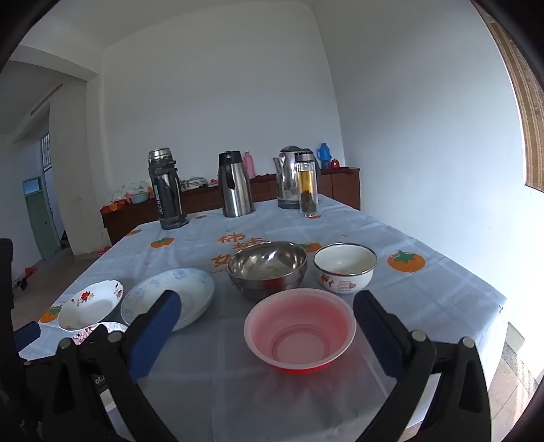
**distance from camera to point (325, 109)? Measure in m.**
2.56 meters

**How far off is point (140, 220) from whoever took this picture? Measure in m.**
2.41 meters

**Can you tell how far point (197, 171) is from the camera? Measure in m.**
2.70 meters

